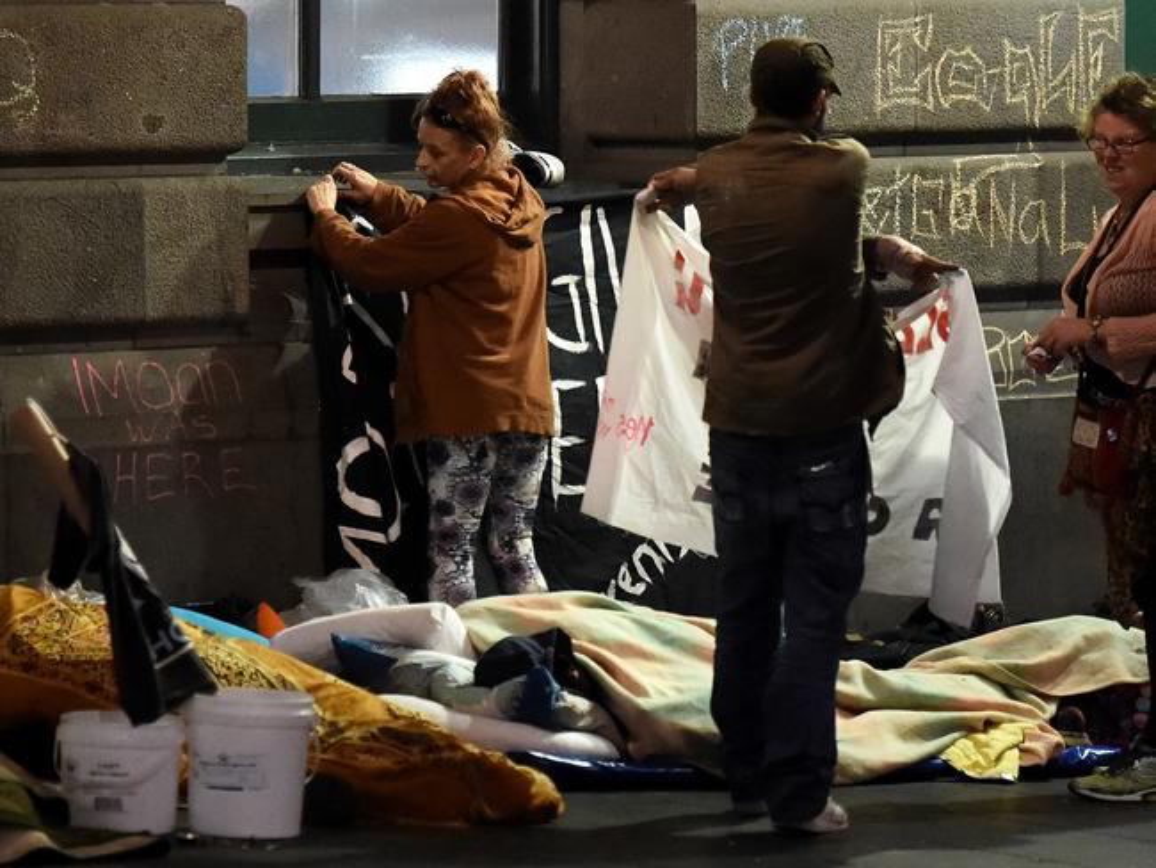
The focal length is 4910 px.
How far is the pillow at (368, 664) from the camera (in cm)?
1345.6
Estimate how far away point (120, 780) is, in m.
11.190
